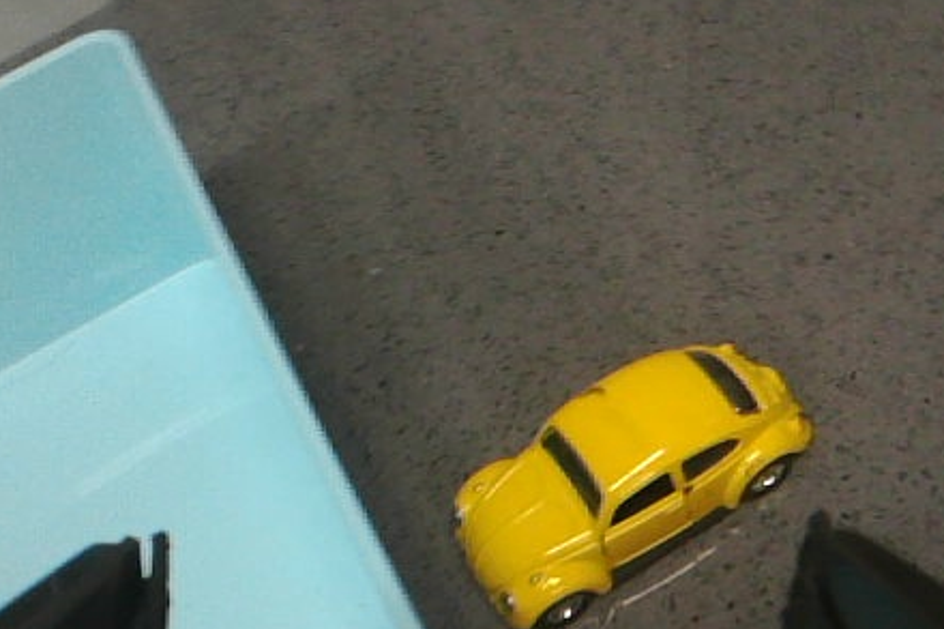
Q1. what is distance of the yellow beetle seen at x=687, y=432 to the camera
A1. 285 mm

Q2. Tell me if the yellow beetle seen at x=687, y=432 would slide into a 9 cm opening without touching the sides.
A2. yes

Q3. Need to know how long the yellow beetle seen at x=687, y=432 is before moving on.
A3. 104 mm

